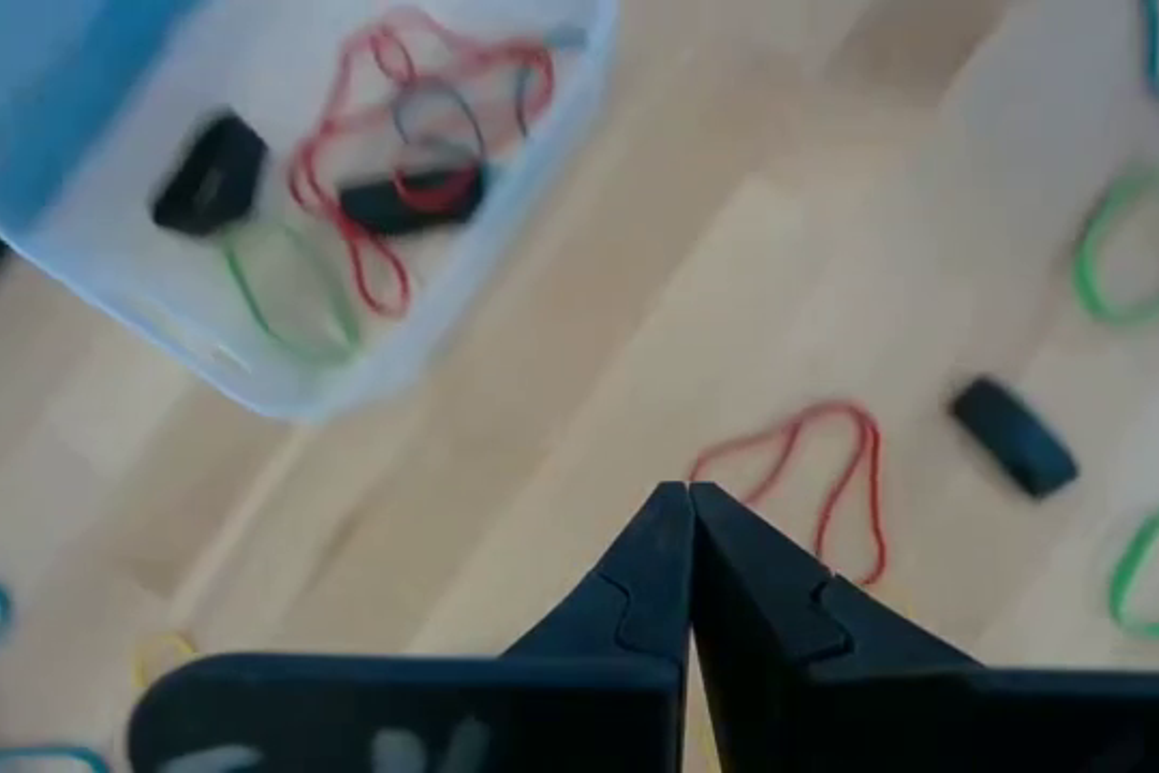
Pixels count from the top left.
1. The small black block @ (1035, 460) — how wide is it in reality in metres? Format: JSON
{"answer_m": 0.022}
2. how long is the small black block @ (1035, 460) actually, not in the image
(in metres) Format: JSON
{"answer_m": 0.051}
